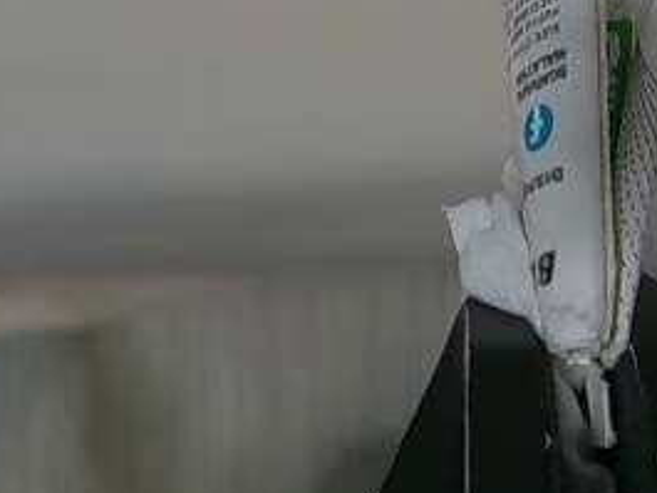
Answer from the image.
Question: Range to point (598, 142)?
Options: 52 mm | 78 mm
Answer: 78 mm

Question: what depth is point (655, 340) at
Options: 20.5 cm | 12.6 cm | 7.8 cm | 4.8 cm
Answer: 7.8 cm

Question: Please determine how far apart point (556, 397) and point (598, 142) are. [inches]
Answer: 0.8 in

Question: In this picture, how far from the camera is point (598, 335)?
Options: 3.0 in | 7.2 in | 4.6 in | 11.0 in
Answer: 3.0 in

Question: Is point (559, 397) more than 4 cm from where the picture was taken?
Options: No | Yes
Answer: Yes

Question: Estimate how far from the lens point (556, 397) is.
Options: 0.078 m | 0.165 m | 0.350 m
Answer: 0.078 m

